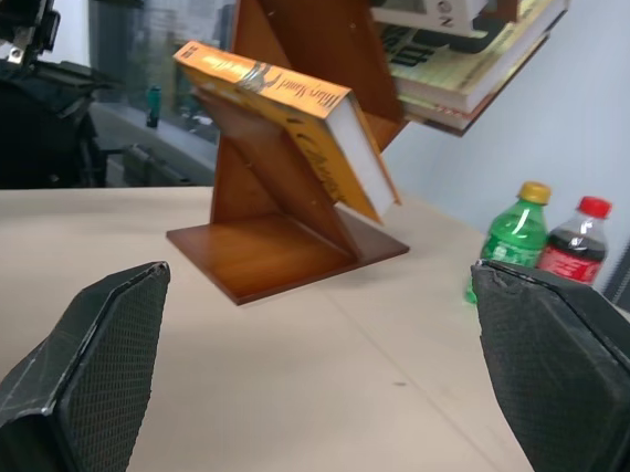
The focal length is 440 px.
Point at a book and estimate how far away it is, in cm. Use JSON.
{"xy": [318, 112], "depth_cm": 33.0}
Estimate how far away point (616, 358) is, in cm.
6.1
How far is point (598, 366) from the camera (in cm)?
6.1
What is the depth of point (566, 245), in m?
0.46
